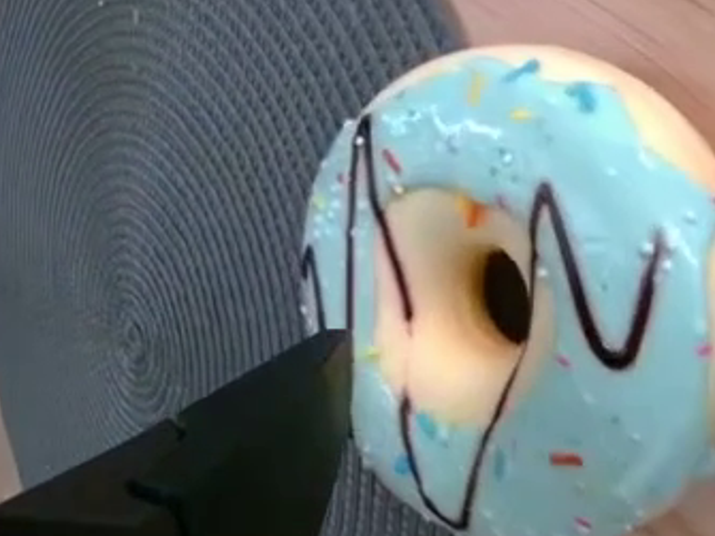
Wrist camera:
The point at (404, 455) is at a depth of 11.9 centimetres.
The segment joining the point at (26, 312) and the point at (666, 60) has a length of 33.3 centimetres.
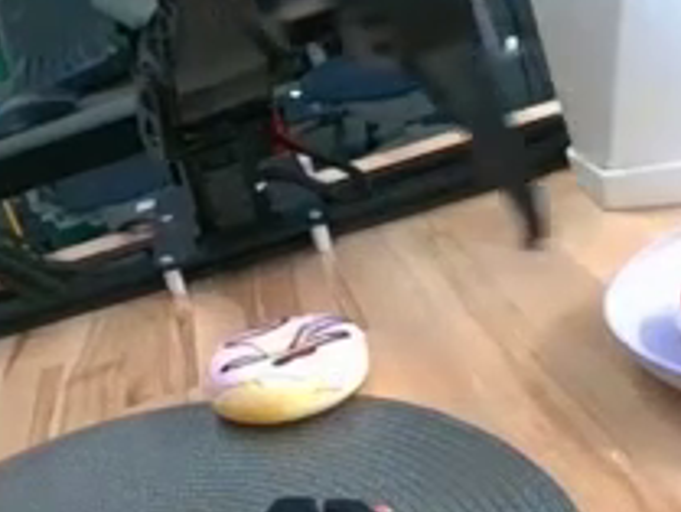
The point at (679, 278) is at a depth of 52.1 centimetres.
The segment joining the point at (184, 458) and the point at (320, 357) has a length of 8.2 centimetres.
